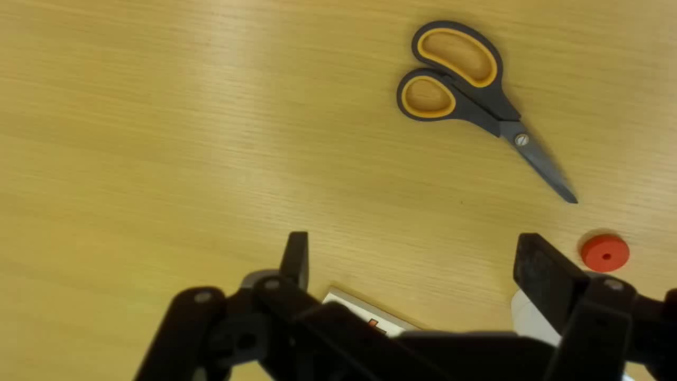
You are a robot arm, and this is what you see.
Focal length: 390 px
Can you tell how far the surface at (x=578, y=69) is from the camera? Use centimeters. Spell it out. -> Twenty-eight centimetres
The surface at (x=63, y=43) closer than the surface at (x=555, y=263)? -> No
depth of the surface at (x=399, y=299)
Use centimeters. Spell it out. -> Forty-three centimetres
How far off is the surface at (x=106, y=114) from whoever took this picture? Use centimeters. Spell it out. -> Thirty-seven centimetres
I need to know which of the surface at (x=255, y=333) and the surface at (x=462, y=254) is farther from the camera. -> The surface at (x=462, y=254)
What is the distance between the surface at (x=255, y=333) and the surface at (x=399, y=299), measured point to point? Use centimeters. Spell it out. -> Thirty-three centimetres
